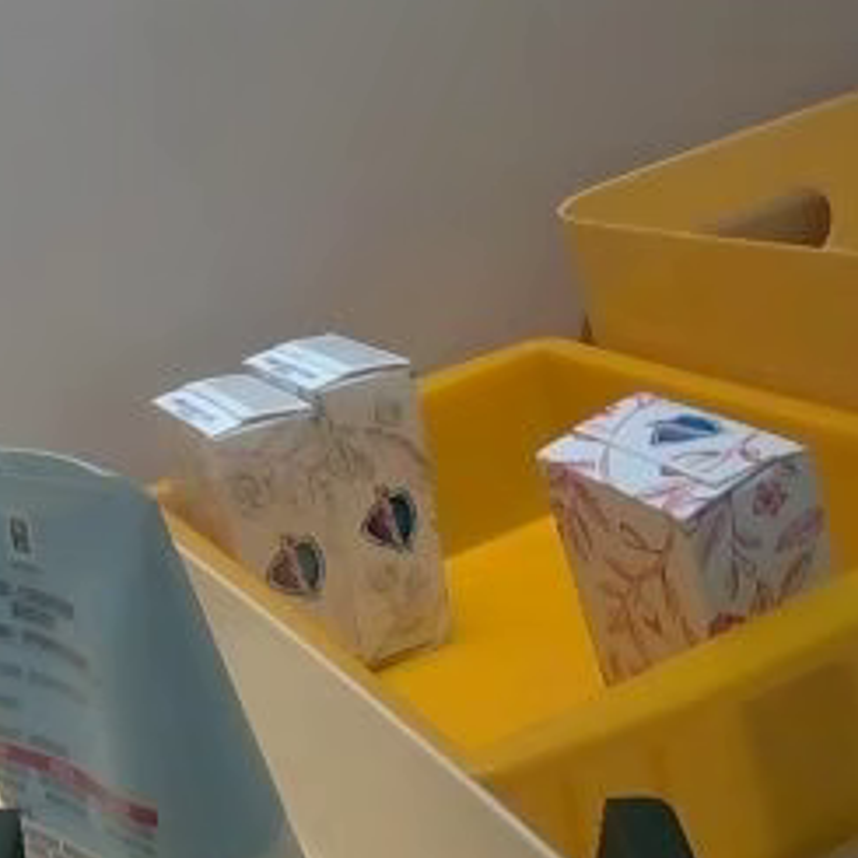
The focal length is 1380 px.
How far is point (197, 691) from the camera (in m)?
0.191
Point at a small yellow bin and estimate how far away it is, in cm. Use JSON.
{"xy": [817, 719], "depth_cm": 31.0}
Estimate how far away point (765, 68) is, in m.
0.545
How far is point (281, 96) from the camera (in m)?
0.473
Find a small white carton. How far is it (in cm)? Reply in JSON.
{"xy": [684, 509], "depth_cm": 29.2}
